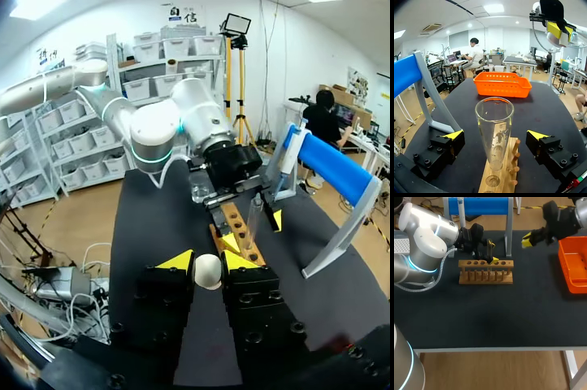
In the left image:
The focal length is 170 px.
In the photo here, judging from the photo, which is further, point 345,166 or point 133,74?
point 133,74

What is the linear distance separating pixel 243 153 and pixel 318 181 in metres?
1.935

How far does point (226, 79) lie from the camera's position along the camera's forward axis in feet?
4.802

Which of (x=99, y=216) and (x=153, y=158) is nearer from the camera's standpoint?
(x=153, y=158)

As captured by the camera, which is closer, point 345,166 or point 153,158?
point 345,166

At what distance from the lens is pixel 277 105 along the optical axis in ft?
7.641

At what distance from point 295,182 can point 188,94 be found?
43.7cm

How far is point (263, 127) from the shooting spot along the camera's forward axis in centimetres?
253.0

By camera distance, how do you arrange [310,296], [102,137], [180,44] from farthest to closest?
[102,137] → [180,44] → [310,296]

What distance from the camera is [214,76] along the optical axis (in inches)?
71.87

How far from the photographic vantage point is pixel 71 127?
6.116ft

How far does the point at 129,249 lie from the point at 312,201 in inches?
24.55

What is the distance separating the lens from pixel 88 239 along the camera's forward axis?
1.439m

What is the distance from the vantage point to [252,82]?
2.036 metres

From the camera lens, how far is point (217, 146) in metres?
0.300

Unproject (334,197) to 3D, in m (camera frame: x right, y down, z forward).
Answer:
(1.609, 0.047, 1.511)

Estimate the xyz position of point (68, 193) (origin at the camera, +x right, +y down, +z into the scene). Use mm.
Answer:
(-1915, -2, 2076)

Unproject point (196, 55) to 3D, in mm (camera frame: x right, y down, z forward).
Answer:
(-22, -1448, 1356)

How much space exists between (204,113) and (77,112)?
6.389 ft

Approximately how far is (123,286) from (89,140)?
190.8 cm

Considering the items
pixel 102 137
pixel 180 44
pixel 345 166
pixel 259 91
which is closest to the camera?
pixel 345 166

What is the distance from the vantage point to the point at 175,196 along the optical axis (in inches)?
24.27

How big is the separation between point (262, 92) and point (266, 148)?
91.8 cm
